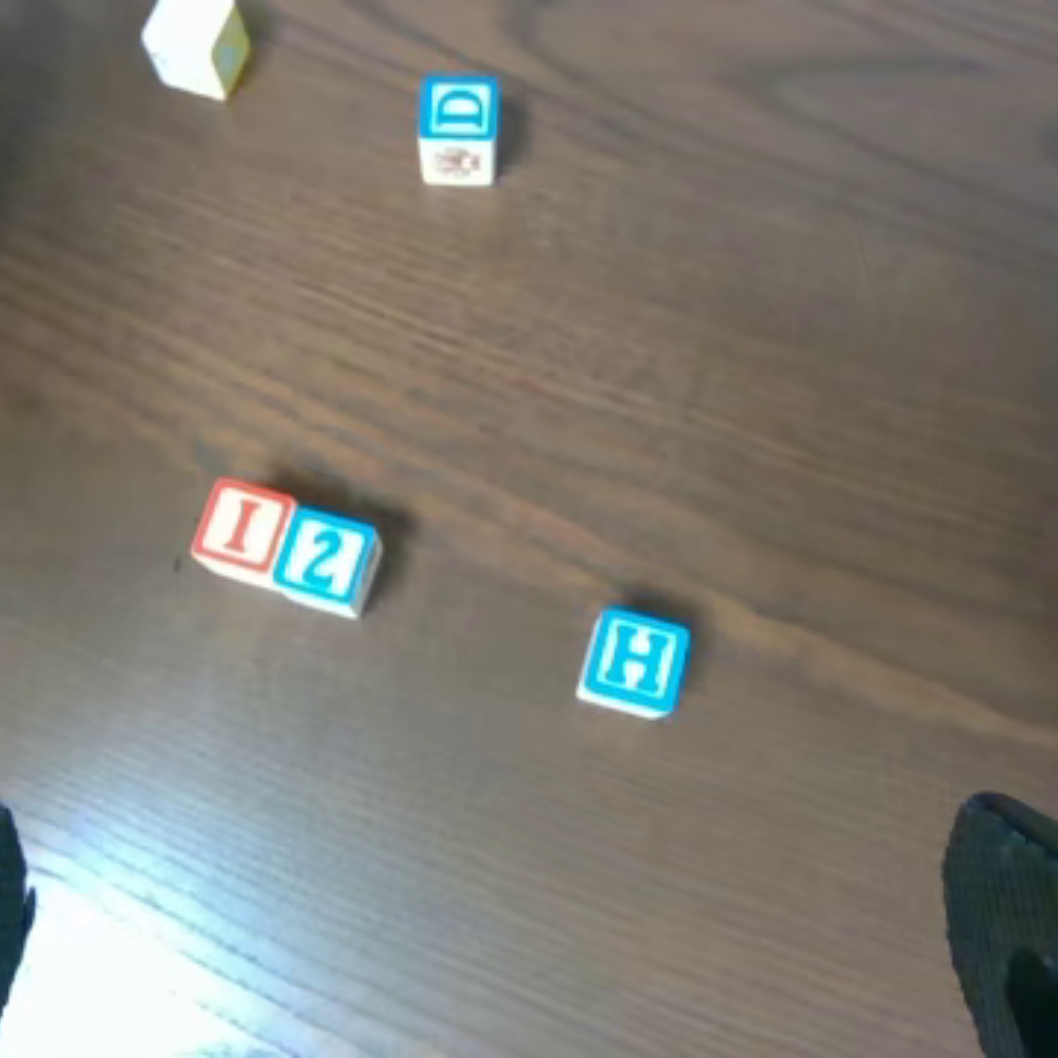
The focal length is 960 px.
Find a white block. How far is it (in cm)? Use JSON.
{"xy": [216, 54], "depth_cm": 39.3}
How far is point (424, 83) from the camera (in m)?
0.380
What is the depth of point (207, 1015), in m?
0.325
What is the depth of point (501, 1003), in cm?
32.4
